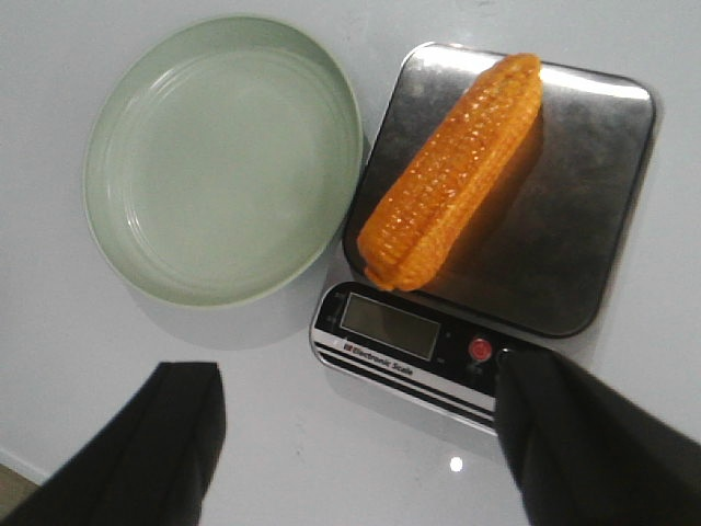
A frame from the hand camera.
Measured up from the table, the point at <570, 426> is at twenty-three centimetres.
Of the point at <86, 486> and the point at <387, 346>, the point at <387, 346> is lower.
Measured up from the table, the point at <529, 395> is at twenty-two centimetres.
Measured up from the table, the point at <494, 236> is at four centimetres.
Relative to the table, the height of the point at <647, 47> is zero centimetres.
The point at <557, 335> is four centimetres above the table.
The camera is thirty-two centimetres above the table.
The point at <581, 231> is four centimetres above the table.
